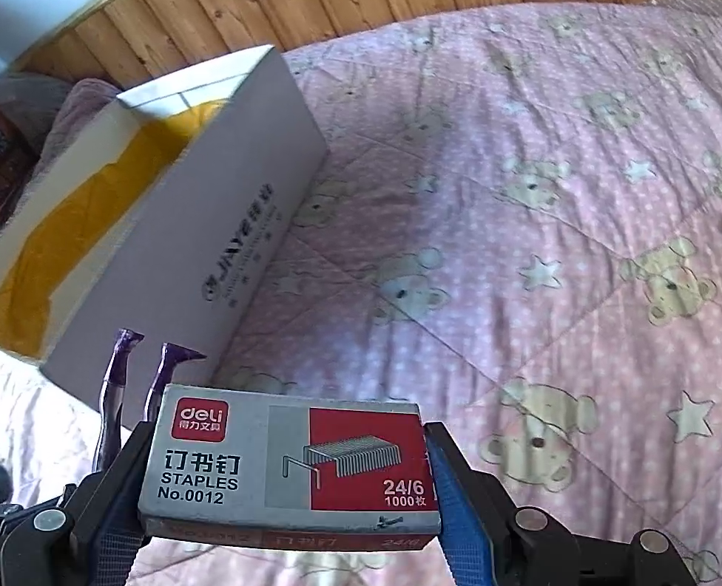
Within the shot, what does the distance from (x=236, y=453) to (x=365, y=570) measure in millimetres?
148

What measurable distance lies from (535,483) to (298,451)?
15.4 centimetres

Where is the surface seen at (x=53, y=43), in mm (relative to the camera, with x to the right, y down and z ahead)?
(-579, -508, 645)

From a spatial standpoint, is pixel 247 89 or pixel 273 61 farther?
pixel 273 61

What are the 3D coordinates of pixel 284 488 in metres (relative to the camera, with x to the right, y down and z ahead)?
(-0.016, 0.043, 0.093)

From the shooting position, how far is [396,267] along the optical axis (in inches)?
12.19

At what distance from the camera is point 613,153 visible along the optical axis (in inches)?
12.07

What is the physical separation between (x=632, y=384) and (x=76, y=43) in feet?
3.141

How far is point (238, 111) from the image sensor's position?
11.73 inches

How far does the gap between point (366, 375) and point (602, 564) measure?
20.5 cm

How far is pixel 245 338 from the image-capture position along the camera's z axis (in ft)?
1.034

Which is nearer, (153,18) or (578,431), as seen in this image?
(578,431)

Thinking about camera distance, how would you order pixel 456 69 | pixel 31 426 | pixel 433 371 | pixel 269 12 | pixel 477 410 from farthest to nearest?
pixel 269 12 > pixel 456 69 > pixel 31 426 > pixel 433 371 > pixel 477 410

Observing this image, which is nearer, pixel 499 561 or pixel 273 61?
pixel 499 561

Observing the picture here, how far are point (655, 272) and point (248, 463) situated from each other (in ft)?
0.857

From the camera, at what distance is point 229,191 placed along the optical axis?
0.966ft

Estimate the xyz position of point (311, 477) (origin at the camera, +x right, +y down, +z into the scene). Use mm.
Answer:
(-10, 42, 97)

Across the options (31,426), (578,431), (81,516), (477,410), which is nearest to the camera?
(81,516)

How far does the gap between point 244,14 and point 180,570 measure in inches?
27.67

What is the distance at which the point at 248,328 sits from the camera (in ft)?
1.050

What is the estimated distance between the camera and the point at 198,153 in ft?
0.870

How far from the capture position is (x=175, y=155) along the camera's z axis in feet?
1.585

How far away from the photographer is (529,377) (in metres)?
0.235
